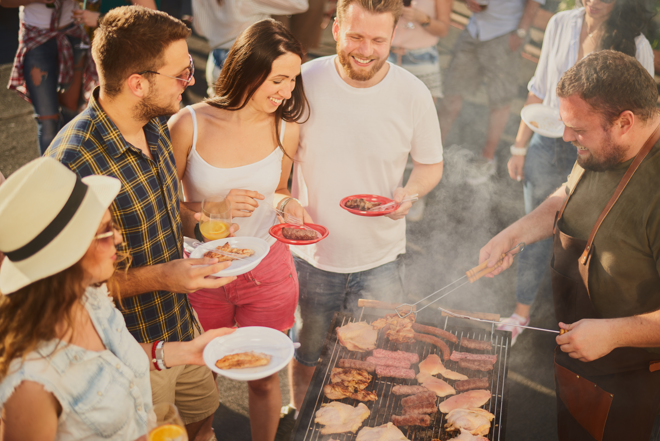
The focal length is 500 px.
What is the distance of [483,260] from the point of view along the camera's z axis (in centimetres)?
342

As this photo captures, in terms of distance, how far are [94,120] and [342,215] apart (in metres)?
1.73

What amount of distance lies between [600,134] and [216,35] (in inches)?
156

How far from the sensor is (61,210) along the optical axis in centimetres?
177

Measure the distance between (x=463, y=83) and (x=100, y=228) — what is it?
6.14 meters

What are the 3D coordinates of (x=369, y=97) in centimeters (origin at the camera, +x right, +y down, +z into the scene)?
(27, -84, 339)

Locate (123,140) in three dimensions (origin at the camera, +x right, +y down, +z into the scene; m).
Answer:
(-1.03, -0.40, 2.48)

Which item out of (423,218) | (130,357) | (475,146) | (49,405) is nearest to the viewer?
(49,405)

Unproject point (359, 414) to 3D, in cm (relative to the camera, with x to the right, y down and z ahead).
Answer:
(16, 106, 272)

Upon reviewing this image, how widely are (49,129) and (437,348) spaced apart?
16.7 feet

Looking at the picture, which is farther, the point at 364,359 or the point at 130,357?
the point at 364,359

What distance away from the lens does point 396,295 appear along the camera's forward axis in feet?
12.5

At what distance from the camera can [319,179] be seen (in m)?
3.53

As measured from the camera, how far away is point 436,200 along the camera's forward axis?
21.0ft

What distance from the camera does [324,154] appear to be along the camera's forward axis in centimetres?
346

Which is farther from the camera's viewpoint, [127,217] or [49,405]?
[127,217]

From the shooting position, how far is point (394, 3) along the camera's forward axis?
10.5ft

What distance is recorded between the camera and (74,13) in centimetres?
513

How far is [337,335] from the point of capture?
317 centimetres

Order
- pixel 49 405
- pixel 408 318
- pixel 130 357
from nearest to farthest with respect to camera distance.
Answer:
pixel 49 405 < pixel 130 357 < pixel 408 318

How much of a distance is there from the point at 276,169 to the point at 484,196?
3.91 metres

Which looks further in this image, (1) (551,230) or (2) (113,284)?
(1) (551,230)

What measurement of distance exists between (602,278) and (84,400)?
8.56 ft
